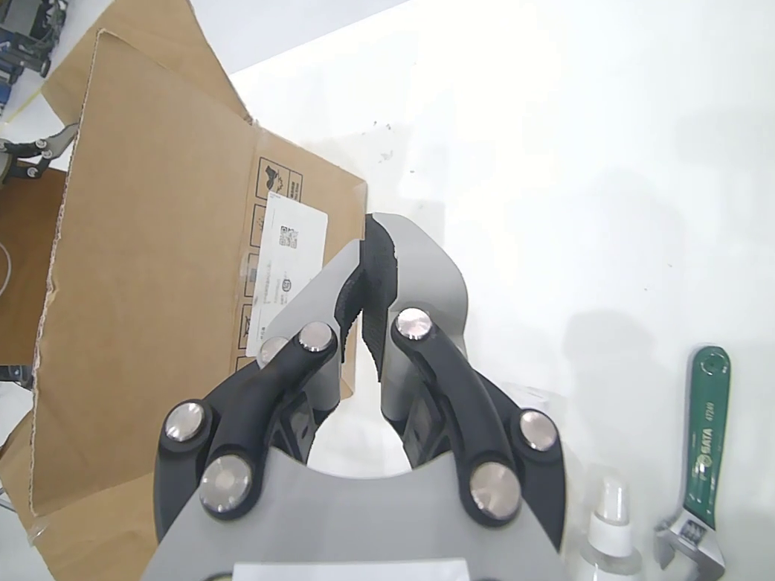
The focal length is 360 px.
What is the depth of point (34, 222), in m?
0.393
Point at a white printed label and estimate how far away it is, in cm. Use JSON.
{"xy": [294, 230], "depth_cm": 30.5}
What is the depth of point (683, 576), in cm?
20.4
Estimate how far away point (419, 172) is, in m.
0.370
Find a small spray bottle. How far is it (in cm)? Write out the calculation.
Location: (608, 567)
Edges: (579, 560), (640, 565)
Size in the image = sqrt((640 - 579)^2 + (565 - 560)^2) = 61 px
Real size ≈ 3.7 cm
Distance = focal length * real size / size in the image = 360 * 3.7 / 61 = 21.8 cm
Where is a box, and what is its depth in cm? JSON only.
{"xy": [135, 251], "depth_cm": 19.0}
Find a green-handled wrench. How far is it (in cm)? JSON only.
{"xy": [691, 533], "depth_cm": 20.3}
